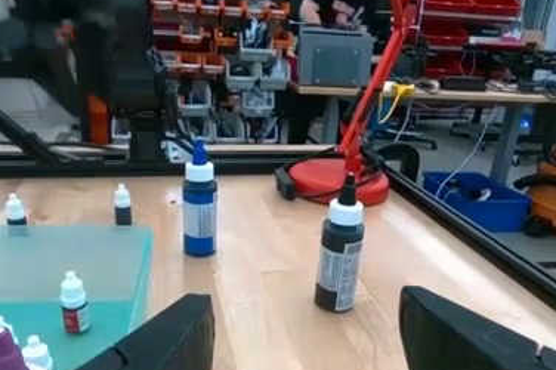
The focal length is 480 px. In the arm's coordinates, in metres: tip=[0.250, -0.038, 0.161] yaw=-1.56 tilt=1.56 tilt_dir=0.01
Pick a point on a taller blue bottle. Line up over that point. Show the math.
Taller blue bottle: at (198, 197)
Where the gripper would land: below the picture
Error right in the picture ≈ -0.067 m
Error up in the picture ≈ 0.340 m
Picture right, in the arm's axes = (cos(yaw), sin(yaw)) = (cos(-1.56), sin(-1.56)) = (0.011, -1.000)
Picture up, in the arm's axes = (-sin(yaw), cos(yaw)) = (1.000, 0.011)
Move = error right · picture right + error up · picture up = -0.067 · (0.011, -1.000) + 0.340 · (1.000, 0.011) = (0.339, 0.071) m
Goal = tip + move = (0.250, -0.038) + (0.339, 0.071) = (0.589, 0.033) m
Length of the move = √(0.339² + 0.071²) = 0.346 m
Lined up before moving (within 0.02 m)? 0.346 ≥ 0.02, so no
